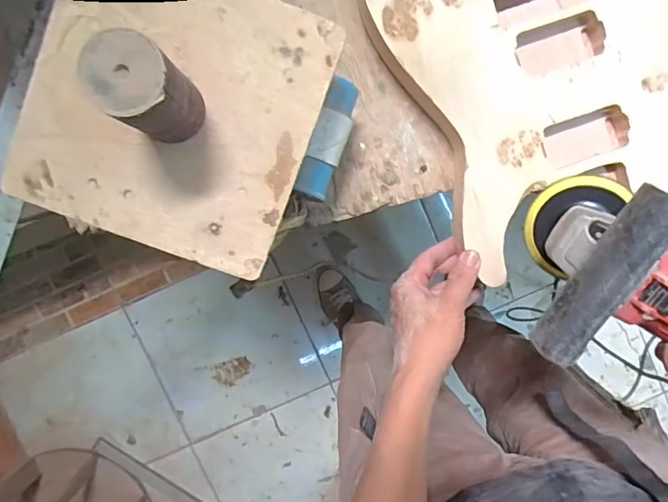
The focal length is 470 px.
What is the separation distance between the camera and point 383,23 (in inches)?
16.81

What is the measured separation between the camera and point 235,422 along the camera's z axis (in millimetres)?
1237

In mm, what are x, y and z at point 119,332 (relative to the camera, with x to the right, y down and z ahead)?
(-556, 210, 1224)

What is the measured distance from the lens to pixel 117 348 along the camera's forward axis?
122.4cm

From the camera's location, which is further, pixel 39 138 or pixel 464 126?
pixel 464 126

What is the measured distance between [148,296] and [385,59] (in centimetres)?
94.3

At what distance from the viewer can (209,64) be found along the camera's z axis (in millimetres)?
344

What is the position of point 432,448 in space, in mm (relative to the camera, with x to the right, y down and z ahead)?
(107, 214, 514)

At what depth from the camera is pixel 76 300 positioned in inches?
48.14

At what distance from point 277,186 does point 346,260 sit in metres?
0.862

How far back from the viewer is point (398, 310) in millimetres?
439

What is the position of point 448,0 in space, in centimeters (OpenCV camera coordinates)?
(10.1, -22.2, 41.9)

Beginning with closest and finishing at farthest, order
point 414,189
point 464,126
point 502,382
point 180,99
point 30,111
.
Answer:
point 180,99 < point 30,111 < point 464,126 < point 414,189 < point 502,382

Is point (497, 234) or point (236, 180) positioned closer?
point (236, 180)

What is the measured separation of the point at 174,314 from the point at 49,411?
1.314 feet

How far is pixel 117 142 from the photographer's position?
346 millimetres

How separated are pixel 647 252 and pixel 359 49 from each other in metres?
0.322

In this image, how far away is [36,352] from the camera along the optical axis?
117.3cm

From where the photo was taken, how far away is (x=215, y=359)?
122.2 cm

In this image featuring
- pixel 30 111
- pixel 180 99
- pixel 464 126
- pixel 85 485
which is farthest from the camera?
pixel 85 485

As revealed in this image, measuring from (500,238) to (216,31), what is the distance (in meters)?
0.302

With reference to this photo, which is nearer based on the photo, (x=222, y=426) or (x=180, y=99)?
(x=180, y=99)

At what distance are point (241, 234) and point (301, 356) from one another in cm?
94.0
